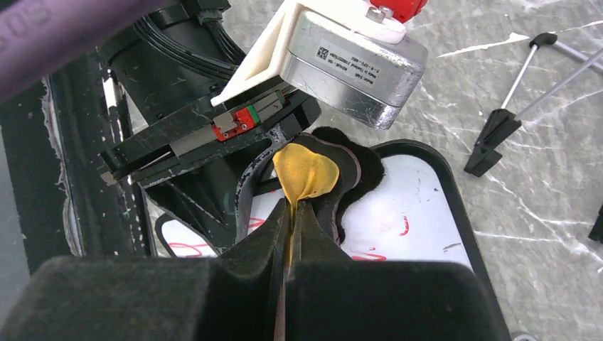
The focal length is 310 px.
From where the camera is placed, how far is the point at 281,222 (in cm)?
11.0

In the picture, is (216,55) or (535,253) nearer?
(216,55)

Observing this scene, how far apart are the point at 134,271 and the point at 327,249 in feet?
0.20

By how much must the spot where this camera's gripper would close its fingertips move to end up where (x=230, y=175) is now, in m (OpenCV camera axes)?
(-0.034, -0.015, 0.012)

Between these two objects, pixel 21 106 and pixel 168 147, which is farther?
pixel 21 106

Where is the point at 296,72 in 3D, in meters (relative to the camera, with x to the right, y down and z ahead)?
(-0.004, -0.034, 0.109)

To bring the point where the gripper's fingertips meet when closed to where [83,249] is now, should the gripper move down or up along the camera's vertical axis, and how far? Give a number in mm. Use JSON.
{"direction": "down", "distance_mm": 62}

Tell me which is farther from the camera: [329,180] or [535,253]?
[535,253]

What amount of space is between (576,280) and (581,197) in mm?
87

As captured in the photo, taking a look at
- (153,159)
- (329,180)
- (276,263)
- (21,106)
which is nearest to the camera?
(276,263)

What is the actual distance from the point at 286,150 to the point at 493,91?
293 millimetres

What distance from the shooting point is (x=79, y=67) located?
1.039 feet

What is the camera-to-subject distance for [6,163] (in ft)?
1.02

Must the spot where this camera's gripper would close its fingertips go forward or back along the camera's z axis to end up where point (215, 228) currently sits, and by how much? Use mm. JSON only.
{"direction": "forward", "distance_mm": 35}

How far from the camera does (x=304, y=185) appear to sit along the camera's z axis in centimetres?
13.3

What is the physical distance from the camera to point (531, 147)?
324 mm

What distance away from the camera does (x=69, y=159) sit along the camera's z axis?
311mm

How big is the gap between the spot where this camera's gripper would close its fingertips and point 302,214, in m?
0.03

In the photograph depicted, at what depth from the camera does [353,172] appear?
13.9cm

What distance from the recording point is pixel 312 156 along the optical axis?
0.432 ft

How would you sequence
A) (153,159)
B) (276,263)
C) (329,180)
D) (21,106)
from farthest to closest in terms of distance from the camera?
1. (21,106)
2. (153,159)
3. (329,180)
4. (276,263)

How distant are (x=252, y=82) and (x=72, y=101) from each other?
0.980ft

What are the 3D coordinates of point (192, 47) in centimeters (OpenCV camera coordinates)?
(-5.1, -5.4, 13.6)

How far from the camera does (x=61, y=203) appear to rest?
308 millimetres

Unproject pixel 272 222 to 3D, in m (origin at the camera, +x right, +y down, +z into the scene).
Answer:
(-0.012, 0.019, 0.110)

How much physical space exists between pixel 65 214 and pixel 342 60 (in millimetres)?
337

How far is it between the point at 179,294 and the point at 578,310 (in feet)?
1.43
